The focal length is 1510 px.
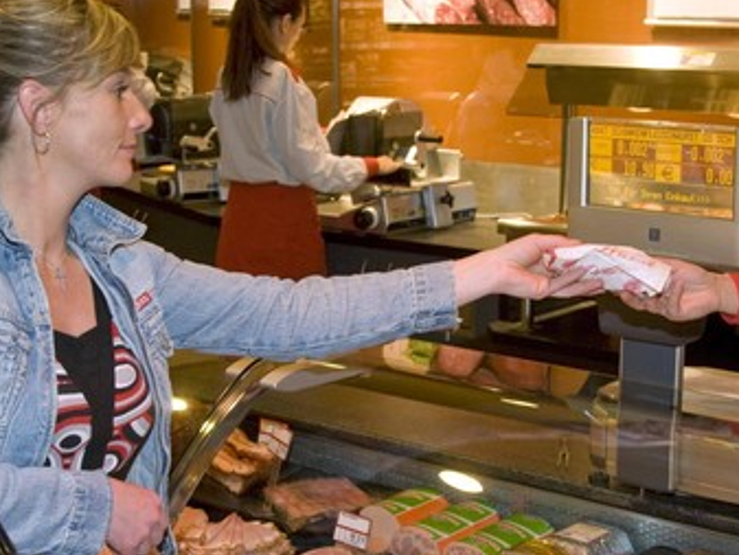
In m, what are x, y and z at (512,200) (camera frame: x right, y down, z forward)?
(0.77, -0.41, 8.12)

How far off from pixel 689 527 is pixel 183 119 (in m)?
6.21

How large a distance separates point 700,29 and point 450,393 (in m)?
4.53

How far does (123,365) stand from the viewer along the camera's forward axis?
2.24 m

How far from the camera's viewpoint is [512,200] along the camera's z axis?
812 centimetres

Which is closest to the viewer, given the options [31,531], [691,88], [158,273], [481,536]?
[31,531]

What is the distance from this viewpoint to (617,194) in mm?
3403

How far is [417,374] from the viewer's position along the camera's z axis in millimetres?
3096

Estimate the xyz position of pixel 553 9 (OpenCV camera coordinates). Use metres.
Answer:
(0.94, -1.36, 7.75)

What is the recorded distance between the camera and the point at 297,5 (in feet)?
21.6

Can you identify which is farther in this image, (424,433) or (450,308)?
(424,433)

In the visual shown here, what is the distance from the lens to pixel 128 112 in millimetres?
2218

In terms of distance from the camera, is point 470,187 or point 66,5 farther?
point 470,187

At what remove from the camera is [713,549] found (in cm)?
269

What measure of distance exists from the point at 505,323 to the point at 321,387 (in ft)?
9.54

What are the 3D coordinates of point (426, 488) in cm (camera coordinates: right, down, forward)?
(12, 44, 311)

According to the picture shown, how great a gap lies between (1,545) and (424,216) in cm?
550

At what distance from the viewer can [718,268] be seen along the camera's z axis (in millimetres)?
3414

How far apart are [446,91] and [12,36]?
637 centimetres

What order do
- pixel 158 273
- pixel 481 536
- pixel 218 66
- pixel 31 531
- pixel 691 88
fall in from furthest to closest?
pixel 218 66 → pixel 691 88 → pixel 481 536 → pixel 158 273 → pixel 31 531

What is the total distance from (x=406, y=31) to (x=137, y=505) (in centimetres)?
679

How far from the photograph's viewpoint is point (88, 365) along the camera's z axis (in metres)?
2.20

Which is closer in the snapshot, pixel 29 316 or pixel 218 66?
pixel 29 316
